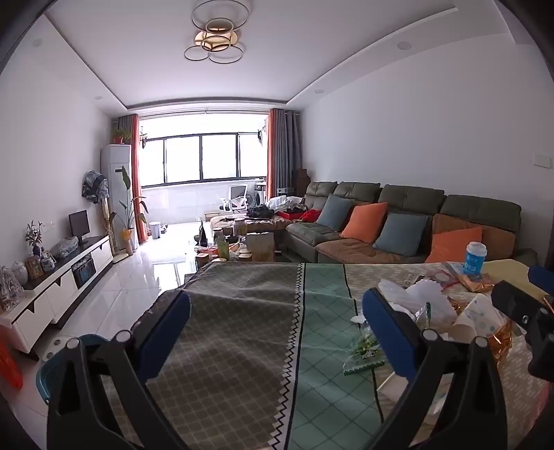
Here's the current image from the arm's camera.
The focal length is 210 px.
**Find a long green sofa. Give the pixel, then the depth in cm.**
(411, 198), 155 cm

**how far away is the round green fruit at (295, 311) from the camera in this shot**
not in view

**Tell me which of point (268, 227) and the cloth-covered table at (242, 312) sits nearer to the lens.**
the cloth-covered table at (242, 312)

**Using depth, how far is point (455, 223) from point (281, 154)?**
approximately 311 cm

